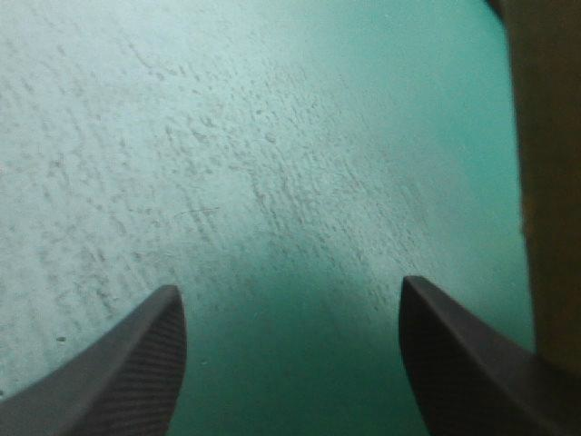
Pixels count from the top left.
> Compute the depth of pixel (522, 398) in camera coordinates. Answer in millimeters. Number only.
65
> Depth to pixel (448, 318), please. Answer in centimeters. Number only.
9.3
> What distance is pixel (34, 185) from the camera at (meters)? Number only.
0.237
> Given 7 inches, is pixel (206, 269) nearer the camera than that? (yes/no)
No.
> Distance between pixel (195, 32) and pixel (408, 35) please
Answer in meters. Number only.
0.302
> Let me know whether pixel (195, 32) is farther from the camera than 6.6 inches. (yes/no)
Yes.
